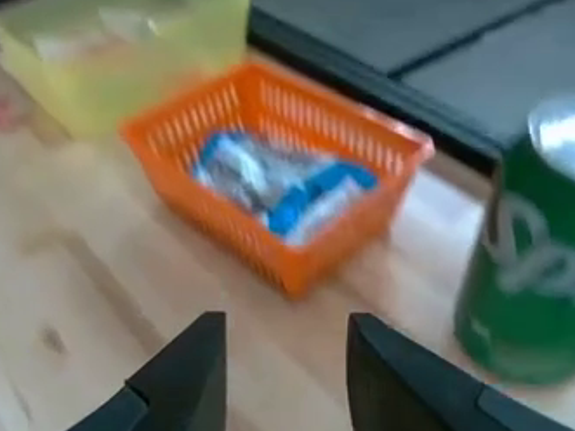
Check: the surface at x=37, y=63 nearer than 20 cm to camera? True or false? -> false
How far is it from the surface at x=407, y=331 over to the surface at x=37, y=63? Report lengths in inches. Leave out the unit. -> 12.3
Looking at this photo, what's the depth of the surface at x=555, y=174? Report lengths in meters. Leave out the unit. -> 0.199
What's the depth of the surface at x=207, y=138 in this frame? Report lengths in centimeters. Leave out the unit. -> 38.3
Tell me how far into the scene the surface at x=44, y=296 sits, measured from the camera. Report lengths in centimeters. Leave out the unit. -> 31.6
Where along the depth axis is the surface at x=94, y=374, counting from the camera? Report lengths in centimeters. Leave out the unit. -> 27.9
